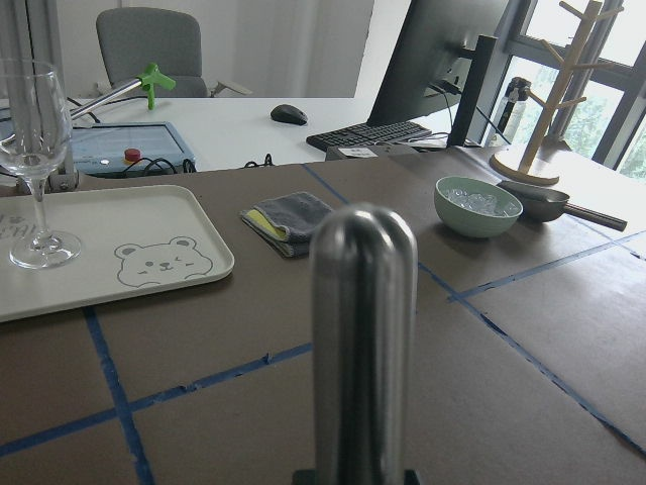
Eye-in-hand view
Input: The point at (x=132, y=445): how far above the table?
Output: 0.0cm.
